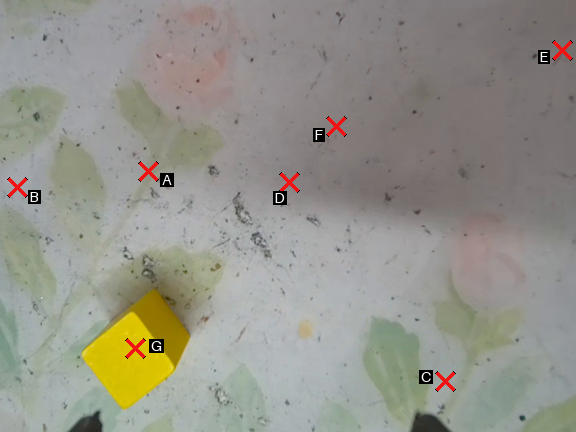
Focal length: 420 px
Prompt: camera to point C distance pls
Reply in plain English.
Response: I'd say 205 millimetres.

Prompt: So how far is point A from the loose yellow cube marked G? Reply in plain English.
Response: I get 73 millimetres.

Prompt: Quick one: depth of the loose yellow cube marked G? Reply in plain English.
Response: 169 millimetres from the camera.

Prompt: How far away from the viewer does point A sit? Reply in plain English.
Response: Depth: 189 millimetres.

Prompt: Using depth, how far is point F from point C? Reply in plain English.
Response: approx 123 millimetres

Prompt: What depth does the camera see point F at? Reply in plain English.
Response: Point F sits about 188 millimetres away.

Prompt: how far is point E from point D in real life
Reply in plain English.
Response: Looks like 129 millimetres.

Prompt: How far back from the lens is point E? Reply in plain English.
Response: The camera is 186 millimetres from point E.

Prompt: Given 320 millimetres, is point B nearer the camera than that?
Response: yes

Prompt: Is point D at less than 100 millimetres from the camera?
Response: no

